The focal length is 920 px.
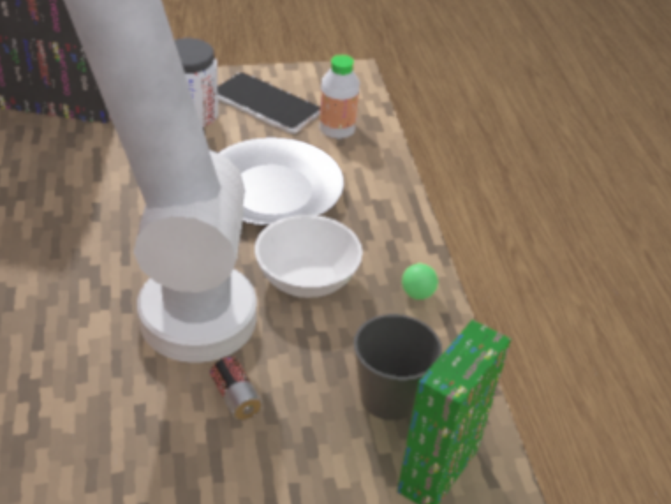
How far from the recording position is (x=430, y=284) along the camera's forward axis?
1.045 metres

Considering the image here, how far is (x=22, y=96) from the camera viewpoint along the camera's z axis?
1.284m

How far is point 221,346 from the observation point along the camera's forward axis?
0.965 metres

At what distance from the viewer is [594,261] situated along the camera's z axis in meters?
2.365

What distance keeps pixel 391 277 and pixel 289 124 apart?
1.062ft

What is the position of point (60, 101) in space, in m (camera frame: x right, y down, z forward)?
(-0.385, -0.211, 1.279)

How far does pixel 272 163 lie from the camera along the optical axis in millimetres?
1239

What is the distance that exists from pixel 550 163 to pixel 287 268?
1.736 m

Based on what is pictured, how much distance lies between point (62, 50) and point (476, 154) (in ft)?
5.397

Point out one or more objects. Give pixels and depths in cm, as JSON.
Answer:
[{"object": "bottle", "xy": [339, 99], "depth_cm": 125.9}, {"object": "box", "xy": [11, 6], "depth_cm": 119.2}, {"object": "bowl", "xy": [309, 254], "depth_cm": 110.6}]

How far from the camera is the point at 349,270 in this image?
106.6 cm

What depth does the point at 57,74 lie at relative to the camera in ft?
4.103

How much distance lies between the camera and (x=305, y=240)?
110.6cm

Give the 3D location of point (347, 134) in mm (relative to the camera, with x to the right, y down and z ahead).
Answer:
(16, -163, 1302)

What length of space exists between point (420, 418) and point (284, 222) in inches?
14.79
